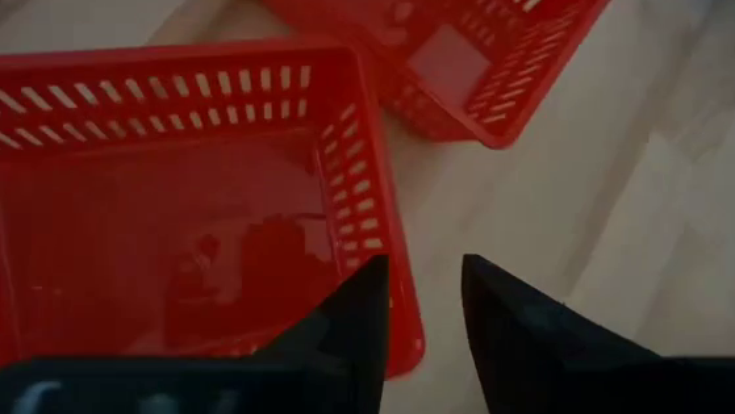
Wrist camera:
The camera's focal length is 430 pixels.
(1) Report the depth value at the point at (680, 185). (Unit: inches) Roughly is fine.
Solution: 11
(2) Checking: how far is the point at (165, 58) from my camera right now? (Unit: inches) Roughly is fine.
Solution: 5
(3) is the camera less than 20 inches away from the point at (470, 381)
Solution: yes
